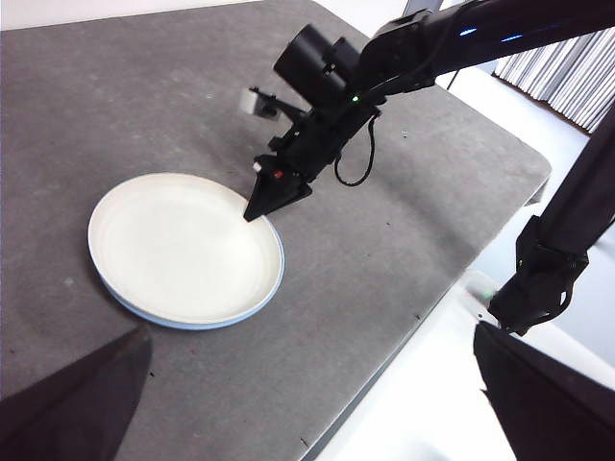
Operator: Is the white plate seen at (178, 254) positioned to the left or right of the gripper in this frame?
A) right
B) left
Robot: B) left
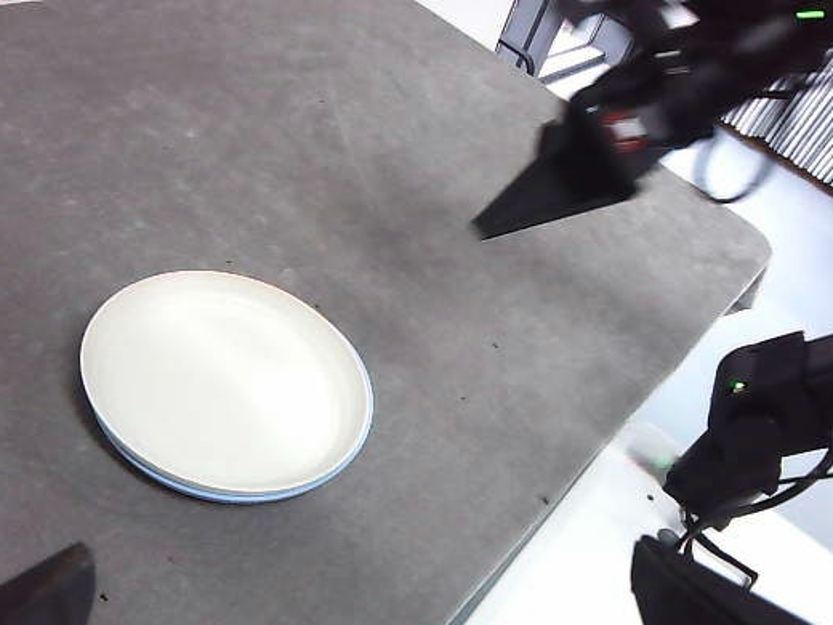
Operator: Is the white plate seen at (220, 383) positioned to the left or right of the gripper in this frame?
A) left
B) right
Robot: A) left
